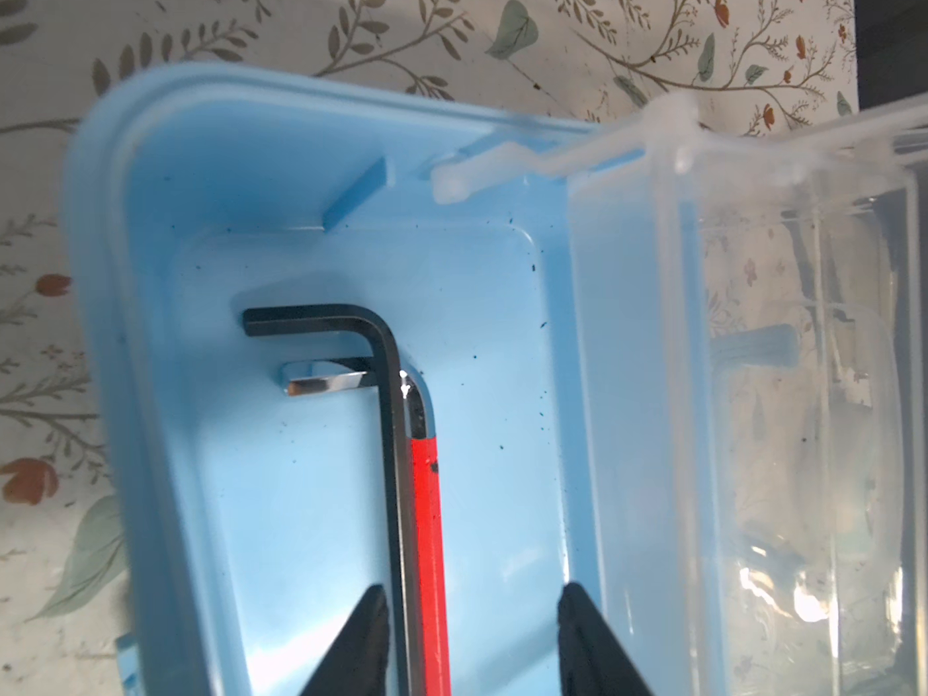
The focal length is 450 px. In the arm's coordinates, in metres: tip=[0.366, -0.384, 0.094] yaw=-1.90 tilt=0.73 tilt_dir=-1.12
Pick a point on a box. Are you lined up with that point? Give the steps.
Box: pixel (283, 507)
Spot straight below the gripper: (356, 517)
Error right in the picture ≈ -0.024 m
Error up in the picture ≈ 0.006 m
Picture right, in the arm's axes = (cos(yaw), sin(yaw)) = (cos(-1.90), sin(-1.90)) = (-0.323, -0.946)
Picture up, in the arm's axes = (-sin(yaw), cos(yaw)) = (0.946, -0.323)
Move = error right × picture right + error up × picture up = -0.024 × (-0.323, -0.946) + 0.006 × (0.946, -0.323) = (0.013, 0.021) m
New position = tip + move = (0.366, -0.384) + (0.013, 0.021) = (0.379, -0.363) m
Distance to move = √(0.013² + 0.021²) = 0.025 m
Lined up (within 0.02 m)? 0.025 ≥ 0.02, so no
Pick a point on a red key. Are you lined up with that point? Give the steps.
Red key: pixel (429, 507)
Spot straight below the gripper: (356, 517)
Error right in the picture ≈ 0.024 m
Error up in the picture ≈ 0.001 m
Picture right, in the arm's axes = (cos(yaw), sin(yaw)) = (cos(-1.90), sin(-1.90)) = (-0.323, -0.946)
Picture up, in the arm's axes = (-sin(yaw), cos(yaw)) = (0.946, -0.323)
Move = error right × picture right + error up × picture up = 0.024 × (-0.323, -0.946) + 0.001 × (0.946, -0.323) = (-0.007, -0.023) m
New position = tip + move = (0.366, -0.384) + (-0.007, -0.023) = (0.359, -0.407) m
Distance to move = √((-0.007)² + (-0.023)²) = 0.024 m
Lined up (within 0.02 m)? 0.024 ≥ 0.02, so no
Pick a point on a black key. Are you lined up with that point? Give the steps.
Black key: pixel (317, 321)
Spot straight below the gripper: (356, 517)
Error right in the picture ≈ -0.017 m
Error up in the picture ≈ 0.062 m
Picture right, in the arm's axes = (cos(yaw), sin(yaw)) = (cos(-1.90), sin(-1.90)) = (-0.323, -0.946)
Picture up, in the arm's axes = (-sin(yaw), cos(yaw)) = (0.946, -0.323)
Move = error right × picture right + error up × picture up = -0.017 × (-0.323, -0.946) + 0.062 × (0.946, -0.323) = (0.064, -0.004) m
New position = tip + move = (0.366, -0.384) + (0.064, -0.004) = (0.430, -0.388) m
Distance to move = √(0.064² + (-0.004)²) = 0.064 m
Lined up (within 0.02 m)? 0.064 ≥ 0.02, so no
